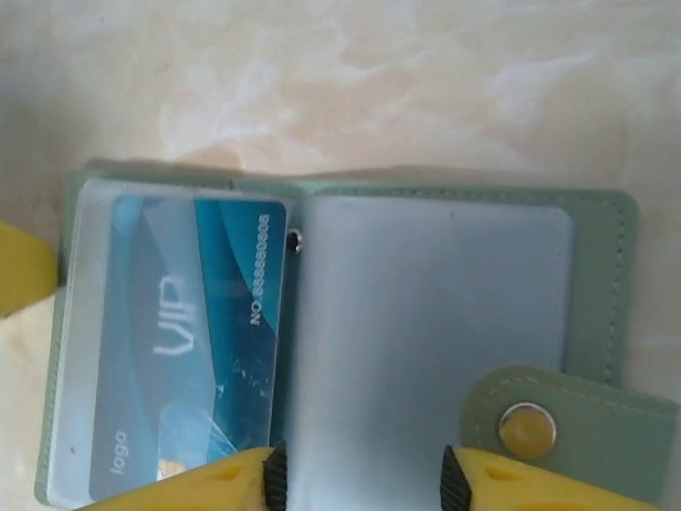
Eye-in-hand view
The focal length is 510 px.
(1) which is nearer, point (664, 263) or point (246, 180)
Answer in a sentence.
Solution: Point (664, 263) is in front.
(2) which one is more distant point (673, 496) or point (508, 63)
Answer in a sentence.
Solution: Point (508, 63) is more distant.
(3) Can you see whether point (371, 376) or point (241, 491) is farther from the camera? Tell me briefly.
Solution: Farther: point (371, 376)
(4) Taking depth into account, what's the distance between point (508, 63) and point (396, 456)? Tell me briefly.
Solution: Roughly 94 millimetres.
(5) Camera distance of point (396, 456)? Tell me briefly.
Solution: Maybe 112 millimetres.
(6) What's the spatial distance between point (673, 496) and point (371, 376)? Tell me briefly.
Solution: About 67 millimetres.
